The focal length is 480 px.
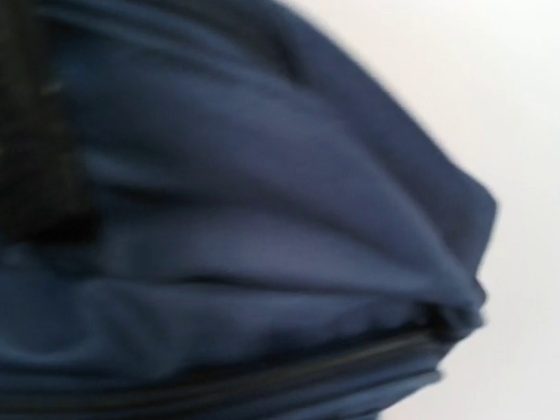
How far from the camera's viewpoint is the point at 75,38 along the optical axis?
0.226 ft

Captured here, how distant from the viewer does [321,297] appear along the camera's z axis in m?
0.09

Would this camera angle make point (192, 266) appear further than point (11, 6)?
Yes

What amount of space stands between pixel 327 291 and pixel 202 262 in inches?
1.00

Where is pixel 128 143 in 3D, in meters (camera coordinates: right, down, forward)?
(-0.026, -0.012, 0.080)

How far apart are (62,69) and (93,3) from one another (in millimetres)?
12

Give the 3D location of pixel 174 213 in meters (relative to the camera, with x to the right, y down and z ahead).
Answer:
(-0.019, 0.001, 0.086)

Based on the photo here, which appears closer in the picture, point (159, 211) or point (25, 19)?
point (25, 19)

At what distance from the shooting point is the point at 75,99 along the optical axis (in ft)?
0.24

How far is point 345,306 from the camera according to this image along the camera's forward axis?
0.10 m

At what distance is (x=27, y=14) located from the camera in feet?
0.20

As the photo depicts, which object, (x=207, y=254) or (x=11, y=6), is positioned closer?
(x=11, y=6)

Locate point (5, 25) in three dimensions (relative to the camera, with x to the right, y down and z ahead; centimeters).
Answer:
(-3.9, -2.6, 6.0)

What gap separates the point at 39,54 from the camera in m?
0.06

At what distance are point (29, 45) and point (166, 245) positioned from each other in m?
0.04

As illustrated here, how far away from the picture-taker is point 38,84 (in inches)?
2.53

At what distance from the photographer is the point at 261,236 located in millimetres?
88

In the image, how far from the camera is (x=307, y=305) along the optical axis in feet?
0.30
